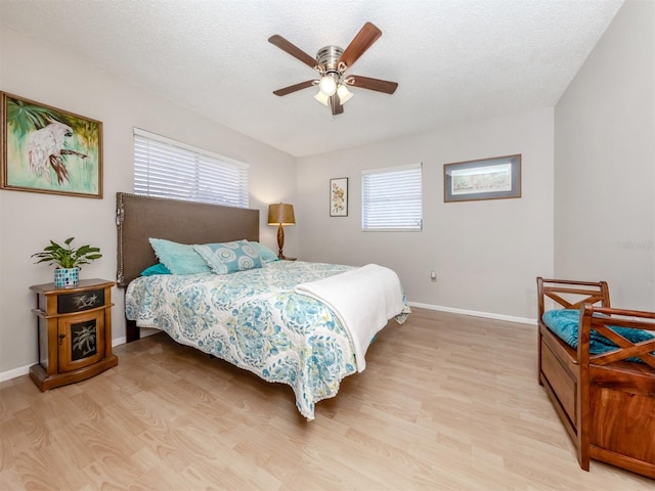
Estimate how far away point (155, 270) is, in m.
2.509
